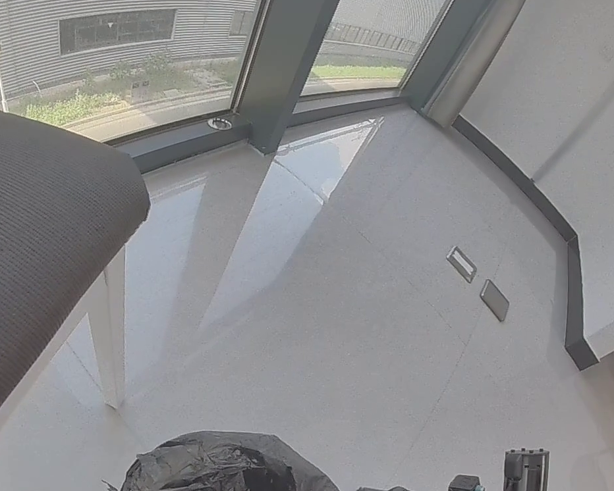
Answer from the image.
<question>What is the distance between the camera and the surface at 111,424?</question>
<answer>Roughly 16.1 in.</answer>
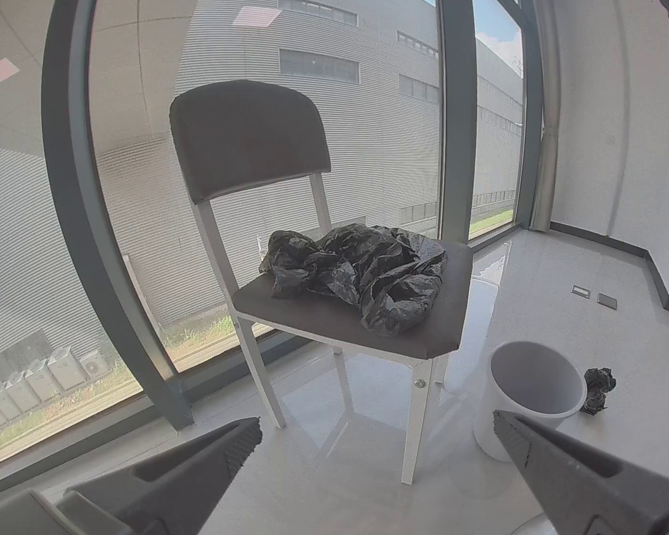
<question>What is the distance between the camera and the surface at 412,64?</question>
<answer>Roughly 38.2 in.</answer>
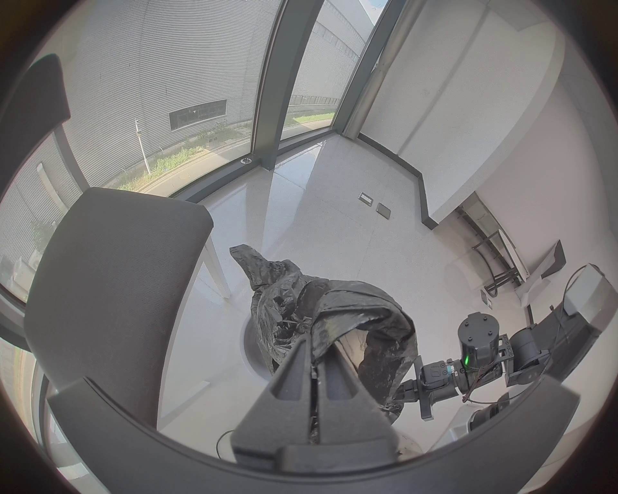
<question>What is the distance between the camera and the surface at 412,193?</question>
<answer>Roughly 65.5 in.</answer>
